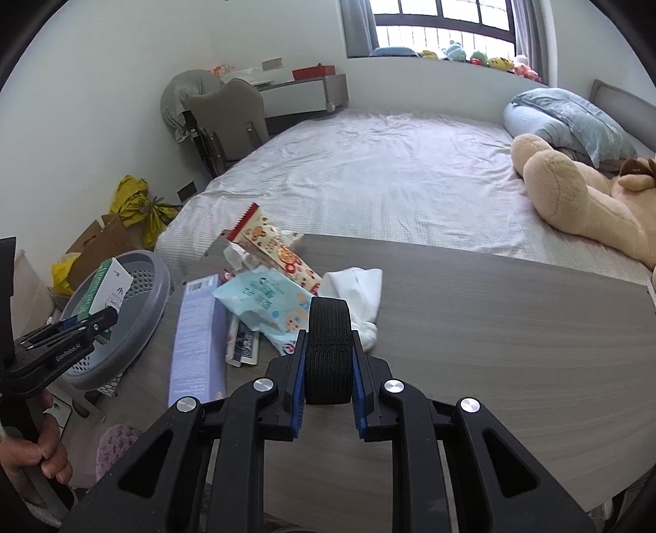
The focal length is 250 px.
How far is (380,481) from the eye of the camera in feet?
0.427

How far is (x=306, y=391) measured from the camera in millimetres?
98

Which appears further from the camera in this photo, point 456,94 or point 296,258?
point 456,94

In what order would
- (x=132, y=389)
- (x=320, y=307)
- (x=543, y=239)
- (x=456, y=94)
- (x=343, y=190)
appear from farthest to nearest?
1. (x=456, y=94)
2. (x=343, y=190)
3. (x=543, y=239)
4. (x=132, y=389)
5. (x=320, y=307)

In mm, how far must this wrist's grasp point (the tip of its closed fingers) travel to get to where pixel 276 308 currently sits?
94

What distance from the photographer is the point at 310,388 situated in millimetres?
98

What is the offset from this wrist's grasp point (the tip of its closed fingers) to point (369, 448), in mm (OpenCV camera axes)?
(29, 91, 21)

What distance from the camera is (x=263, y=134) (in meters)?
1.129

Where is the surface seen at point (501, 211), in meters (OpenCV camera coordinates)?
(0.407, -0.147, 0.476)

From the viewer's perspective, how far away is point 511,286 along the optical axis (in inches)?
8.88

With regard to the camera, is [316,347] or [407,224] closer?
[316,347]

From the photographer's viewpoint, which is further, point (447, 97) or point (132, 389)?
point (447, 97)

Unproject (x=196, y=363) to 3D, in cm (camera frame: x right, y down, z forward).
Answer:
(-11.2, 7.6, 18.4)

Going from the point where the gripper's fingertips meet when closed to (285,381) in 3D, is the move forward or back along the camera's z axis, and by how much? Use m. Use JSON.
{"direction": "back", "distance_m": 0.048}

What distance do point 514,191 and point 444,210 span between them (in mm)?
292

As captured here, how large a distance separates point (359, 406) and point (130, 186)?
1.527 meters

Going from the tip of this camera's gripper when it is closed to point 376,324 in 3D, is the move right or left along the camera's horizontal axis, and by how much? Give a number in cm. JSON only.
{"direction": "right", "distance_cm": 4.3}

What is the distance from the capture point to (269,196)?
629 mm

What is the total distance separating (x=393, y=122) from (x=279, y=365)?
1.309 metres

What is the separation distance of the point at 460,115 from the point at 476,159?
0.876 meters

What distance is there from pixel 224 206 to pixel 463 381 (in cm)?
66.8

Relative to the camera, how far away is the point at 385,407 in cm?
7.0

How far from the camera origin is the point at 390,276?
0.862 ft

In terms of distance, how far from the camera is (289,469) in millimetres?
144

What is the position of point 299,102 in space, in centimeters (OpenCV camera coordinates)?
(-15.6, -94.0, 114.2)

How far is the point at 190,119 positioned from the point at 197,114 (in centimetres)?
11.1

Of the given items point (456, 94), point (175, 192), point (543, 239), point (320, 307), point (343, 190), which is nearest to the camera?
point (320, 307)
